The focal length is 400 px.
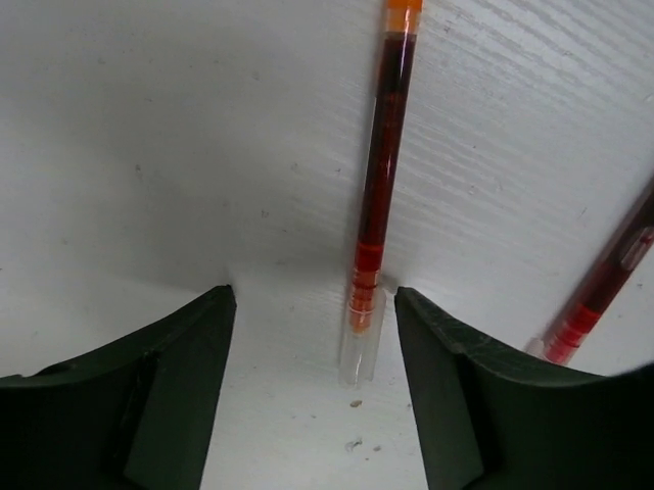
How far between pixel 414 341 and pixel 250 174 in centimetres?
7.5

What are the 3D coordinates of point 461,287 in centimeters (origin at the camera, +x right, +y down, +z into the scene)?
(5.1, 1.4, 15.4)

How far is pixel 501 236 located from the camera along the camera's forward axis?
145mm

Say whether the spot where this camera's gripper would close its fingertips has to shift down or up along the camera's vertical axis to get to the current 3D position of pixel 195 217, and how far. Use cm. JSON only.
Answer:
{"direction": "up", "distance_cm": 2.8}

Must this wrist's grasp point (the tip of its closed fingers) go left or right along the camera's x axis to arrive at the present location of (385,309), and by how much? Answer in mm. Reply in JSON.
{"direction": "right", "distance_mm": 28}

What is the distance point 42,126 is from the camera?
12.5cm

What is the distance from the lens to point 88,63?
0.117m

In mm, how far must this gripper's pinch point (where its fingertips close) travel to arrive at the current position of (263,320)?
26

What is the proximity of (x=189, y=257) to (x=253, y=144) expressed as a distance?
0.160 ft

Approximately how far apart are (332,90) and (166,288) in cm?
9.4

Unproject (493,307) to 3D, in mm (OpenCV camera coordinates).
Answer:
(65, 23, 159)

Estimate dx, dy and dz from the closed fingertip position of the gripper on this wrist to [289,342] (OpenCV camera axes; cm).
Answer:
(-1.1, 2.1, 1.5)

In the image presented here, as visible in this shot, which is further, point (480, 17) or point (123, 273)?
point (123, 273)

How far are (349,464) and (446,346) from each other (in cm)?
14.2

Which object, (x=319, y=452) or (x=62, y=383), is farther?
(x=319, y=452)

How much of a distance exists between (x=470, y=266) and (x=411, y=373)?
0.165ft

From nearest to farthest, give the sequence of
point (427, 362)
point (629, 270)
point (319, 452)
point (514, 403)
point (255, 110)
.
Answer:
point (514, 403) < point (427, 362) < point (255, 110) < point (629, 270) < point (319, 452)

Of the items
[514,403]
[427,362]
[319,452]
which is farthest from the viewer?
[319,452]

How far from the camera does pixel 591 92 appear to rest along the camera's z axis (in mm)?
124

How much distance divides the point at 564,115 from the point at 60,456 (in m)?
0.152

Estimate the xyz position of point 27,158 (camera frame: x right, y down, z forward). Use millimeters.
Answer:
(-99, -30, 129)

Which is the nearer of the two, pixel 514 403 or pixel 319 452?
pixel 514 403

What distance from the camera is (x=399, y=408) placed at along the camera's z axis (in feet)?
0.599

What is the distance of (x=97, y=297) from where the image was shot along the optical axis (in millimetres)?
153

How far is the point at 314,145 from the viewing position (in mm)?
129

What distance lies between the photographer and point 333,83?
4.78 inches

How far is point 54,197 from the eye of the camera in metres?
0.135
